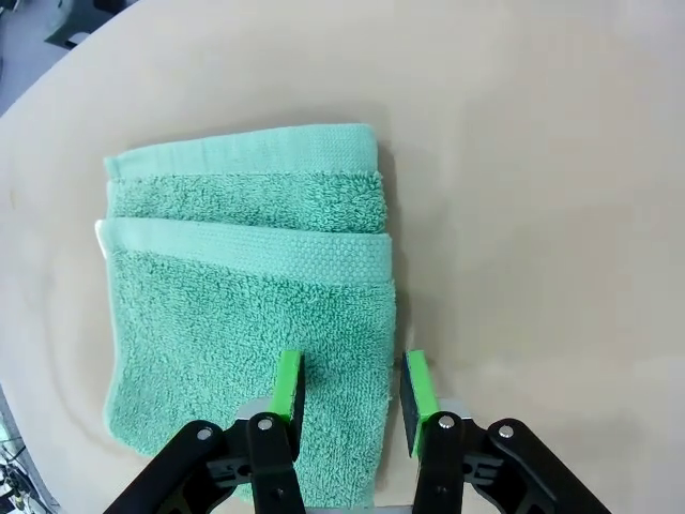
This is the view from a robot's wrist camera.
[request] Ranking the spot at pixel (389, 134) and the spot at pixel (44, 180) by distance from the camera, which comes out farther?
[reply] spot at pixel (44, 180)
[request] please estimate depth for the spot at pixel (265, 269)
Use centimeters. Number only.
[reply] 14.8
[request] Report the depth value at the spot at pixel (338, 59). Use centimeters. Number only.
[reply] 15.0
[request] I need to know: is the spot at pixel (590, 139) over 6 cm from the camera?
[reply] yes
